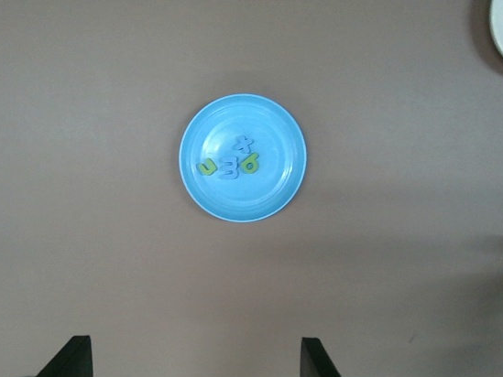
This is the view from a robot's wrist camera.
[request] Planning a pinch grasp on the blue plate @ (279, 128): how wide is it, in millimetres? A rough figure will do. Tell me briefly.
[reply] 200 mm or so.
